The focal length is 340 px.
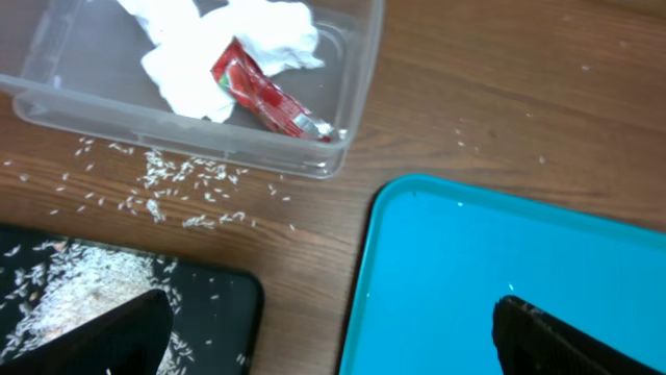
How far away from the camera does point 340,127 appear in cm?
35.2

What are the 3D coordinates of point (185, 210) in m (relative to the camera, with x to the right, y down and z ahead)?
(-0.144, 0.021, 0.327)

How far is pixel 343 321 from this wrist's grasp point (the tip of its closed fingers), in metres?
0.248

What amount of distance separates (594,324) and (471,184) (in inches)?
7.55

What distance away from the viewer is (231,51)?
320mm

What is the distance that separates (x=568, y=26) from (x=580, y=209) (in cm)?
23.3

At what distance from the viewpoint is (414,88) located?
0.380 m

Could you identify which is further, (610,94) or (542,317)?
(610,94)

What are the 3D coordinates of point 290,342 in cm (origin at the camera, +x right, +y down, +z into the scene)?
(-4.1, 14.3, 31.5)

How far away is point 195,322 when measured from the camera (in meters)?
0.307

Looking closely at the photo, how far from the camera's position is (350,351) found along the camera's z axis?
313 mm

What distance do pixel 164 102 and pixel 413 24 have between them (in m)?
0.291

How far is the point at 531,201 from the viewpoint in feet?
1.153

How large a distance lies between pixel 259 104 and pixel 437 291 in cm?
24.9

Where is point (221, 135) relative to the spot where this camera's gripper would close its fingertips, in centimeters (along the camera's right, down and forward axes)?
(-9.3, -7.8, 18.4)

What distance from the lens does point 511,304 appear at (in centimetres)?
8.7

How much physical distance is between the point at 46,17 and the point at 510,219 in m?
0.523

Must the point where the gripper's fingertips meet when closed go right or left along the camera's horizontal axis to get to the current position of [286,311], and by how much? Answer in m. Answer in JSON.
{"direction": "left", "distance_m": 0.045}

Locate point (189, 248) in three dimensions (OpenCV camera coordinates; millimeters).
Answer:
(-138, 56, 321)

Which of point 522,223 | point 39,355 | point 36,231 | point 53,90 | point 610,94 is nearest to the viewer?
point 39,355

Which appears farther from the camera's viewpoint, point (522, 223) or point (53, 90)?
point (522, 223)

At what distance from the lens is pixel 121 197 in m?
0.322

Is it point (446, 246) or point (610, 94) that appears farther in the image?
point (610, 94)

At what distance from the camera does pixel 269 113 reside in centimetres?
30.6

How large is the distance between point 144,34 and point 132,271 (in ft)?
0.802

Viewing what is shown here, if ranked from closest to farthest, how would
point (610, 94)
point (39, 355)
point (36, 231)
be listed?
point (39, 355), point (36, 231), point (610, 94)

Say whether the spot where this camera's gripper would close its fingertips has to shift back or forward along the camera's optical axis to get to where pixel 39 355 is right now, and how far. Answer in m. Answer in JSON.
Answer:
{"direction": "back", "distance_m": 0.037}
